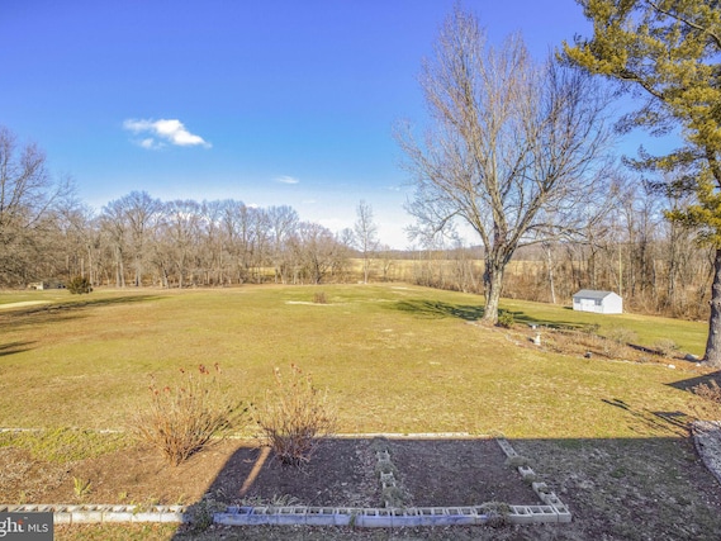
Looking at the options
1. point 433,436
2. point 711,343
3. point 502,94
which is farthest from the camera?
point 502,94

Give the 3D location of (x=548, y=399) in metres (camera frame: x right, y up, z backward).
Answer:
(3.45, -2.37, -6.15)

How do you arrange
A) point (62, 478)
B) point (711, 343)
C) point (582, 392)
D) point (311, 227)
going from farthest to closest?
point (311, 227)
point (711, 343)
point (582, 392)
point (62, 478)

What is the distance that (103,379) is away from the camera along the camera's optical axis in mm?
7483

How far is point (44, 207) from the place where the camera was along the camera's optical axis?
18.9m

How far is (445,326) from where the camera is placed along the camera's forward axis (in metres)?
14.6

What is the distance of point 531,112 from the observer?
12.5 meters

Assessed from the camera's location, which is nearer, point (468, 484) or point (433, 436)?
point (468, 484)

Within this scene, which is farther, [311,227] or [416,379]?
[311,227]

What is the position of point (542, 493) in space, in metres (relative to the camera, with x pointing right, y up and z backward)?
(1.80, -2.19, -3.29)

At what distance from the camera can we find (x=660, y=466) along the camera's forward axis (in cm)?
391

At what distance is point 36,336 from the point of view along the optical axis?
1253 cm

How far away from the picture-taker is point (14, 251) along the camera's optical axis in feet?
54.7

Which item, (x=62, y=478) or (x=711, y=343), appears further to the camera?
(x=711, y=343)

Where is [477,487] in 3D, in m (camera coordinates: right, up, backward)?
(1.20, -2.23, -3.47)

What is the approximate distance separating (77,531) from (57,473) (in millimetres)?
1238

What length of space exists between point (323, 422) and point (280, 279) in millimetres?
52608

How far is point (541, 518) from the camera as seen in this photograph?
2.98m

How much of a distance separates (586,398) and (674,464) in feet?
7.57

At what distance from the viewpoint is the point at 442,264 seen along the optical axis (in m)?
51.9

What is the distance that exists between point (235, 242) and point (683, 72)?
5341 cm

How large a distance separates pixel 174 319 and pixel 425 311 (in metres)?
13.3

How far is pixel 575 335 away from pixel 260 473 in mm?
12803
